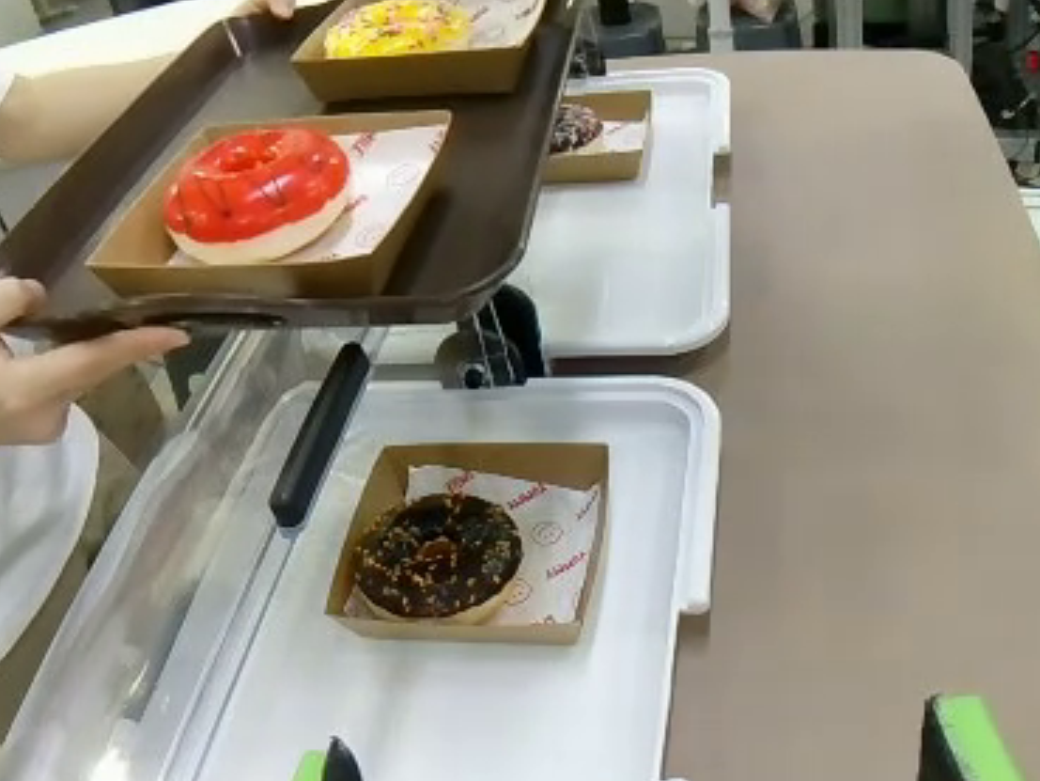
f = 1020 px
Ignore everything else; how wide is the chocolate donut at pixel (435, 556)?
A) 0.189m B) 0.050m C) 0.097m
C)
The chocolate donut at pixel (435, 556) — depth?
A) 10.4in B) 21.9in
B)
